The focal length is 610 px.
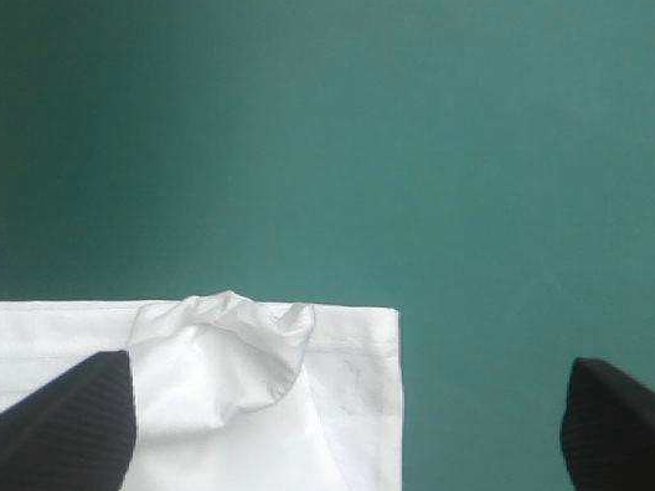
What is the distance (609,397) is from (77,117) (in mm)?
289

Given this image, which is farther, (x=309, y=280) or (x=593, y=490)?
(x=309, y=280)

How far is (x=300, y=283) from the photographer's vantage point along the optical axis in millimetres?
301

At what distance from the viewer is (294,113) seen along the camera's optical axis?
329 millimetres

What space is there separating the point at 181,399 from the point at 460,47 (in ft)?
0.796

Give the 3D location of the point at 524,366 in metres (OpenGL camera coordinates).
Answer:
(0.096, -0.059, -0.300)

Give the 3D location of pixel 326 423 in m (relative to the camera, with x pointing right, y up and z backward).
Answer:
(0.000, -0.080, -0.276)

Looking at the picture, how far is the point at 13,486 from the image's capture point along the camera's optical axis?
8.3cm

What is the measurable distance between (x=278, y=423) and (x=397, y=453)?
0.055 metres

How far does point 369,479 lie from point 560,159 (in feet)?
0.650

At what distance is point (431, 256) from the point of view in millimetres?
313

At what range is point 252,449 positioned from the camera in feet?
0.901

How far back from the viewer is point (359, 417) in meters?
0.275

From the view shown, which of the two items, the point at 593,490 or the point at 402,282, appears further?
the point at 402,282

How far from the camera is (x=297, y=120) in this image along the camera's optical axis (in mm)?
328

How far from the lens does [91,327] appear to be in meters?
0.284

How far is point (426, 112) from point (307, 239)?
10.0cm

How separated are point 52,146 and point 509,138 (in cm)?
23.9

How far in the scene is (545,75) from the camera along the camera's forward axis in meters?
0.351

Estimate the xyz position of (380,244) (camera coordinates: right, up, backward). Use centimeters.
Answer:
(2.7, 0.0, -31.2)
